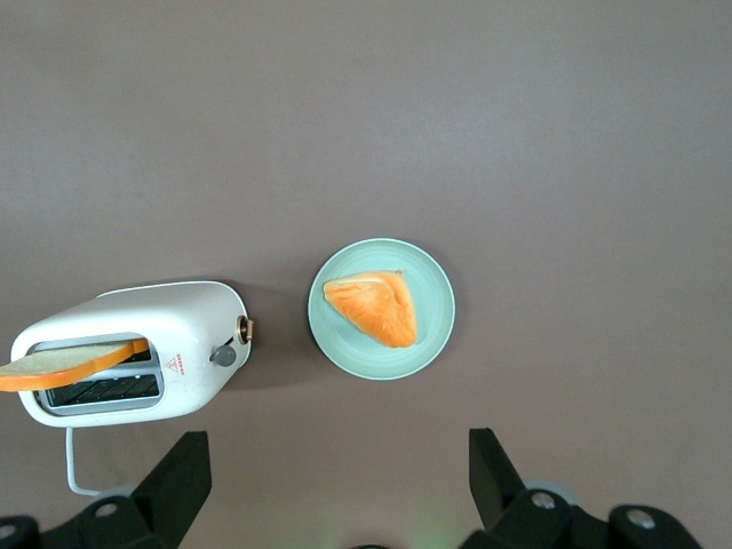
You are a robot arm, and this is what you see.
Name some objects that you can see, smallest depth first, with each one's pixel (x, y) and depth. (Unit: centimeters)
bread slice: [45, 370], 41.2 cm
white toaster: [197, 334], 47.9 cm
bread slice: [381, 304], 57.6 cm
light green plate: [351, 350], 62.5 cm

